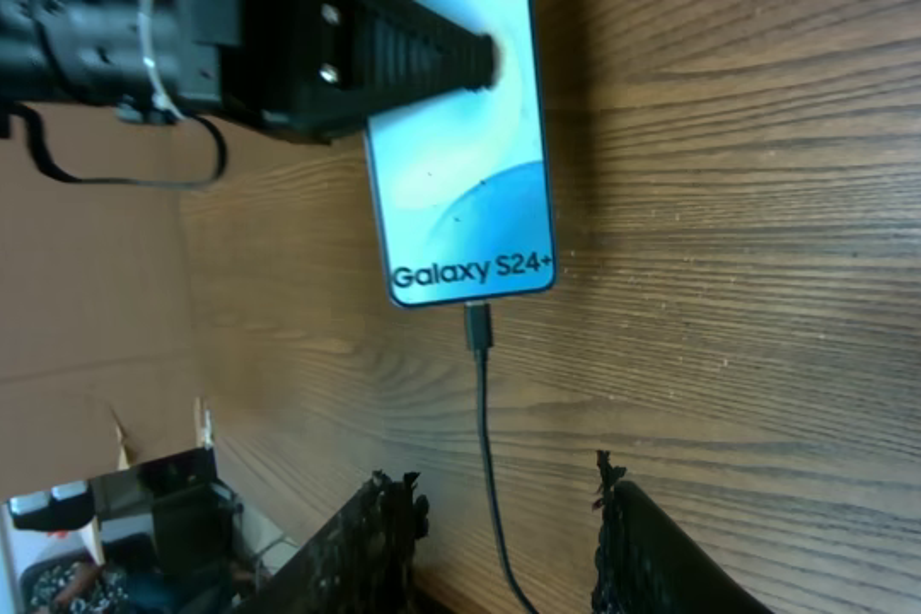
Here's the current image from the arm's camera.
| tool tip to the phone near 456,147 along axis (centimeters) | 16.7 |
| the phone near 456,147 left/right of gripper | left |
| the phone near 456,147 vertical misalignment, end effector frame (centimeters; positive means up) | 3.5 |
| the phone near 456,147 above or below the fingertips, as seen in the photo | above |
